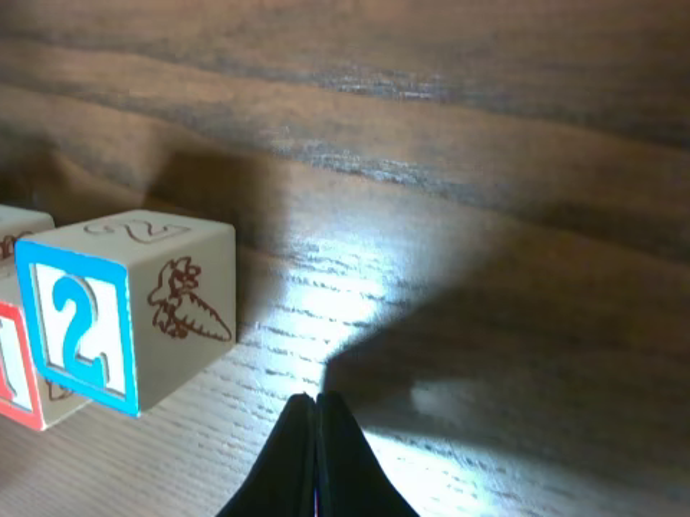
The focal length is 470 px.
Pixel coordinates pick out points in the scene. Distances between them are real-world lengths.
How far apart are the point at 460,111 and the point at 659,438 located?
2.36 inches

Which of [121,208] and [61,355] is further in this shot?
[121,208]

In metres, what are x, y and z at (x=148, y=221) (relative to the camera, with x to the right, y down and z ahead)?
(-0.041, -0.008, 0.094)

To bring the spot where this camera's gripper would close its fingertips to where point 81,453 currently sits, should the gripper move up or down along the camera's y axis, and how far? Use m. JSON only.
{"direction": "down", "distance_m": 0.030}

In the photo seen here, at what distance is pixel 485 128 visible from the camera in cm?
7.4

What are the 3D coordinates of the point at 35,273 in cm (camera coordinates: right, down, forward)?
(-5.7, 0.3, 8.1)

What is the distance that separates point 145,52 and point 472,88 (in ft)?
0.220

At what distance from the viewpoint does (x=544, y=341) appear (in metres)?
0.079

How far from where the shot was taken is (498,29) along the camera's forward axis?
0.228 feet

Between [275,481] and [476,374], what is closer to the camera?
[275,481]

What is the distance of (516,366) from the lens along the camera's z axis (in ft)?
0.269

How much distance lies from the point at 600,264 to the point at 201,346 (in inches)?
2.84

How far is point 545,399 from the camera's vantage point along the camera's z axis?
0.082 metres

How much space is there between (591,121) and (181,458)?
0.407 feet

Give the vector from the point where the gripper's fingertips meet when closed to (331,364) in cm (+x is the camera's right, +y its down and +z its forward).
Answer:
(0.5, -1.2, 0.3)

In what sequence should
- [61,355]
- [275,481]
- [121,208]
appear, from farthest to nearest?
1. [121,208]
2. [61,355]
3. [275,481]

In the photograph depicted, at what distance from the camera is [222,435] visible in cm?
11.7

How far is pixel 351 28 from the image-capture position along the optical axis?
0.077m

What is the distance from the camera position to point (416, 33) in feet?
0.242

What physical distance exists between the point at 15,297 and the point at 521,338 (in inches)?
3.84

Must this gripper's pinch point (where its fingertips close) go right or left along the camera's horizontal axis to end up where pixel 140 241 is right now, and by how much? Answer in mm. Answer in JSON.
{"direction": "left", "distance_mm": 29}

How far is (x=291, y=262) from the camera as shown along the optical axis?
94 millimetres

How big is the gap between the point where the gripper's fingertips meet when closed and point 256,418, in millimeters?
21

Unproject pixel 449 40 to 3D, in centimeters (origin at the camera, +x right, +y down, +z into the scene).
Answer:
(1.6, -3.3, 7.2)

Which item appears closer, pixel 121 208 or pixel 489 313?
pixel 489 313

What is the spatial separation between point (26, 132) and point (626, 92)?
0.434ft

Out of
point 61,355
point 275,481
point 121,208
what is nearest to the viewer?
point 275,481
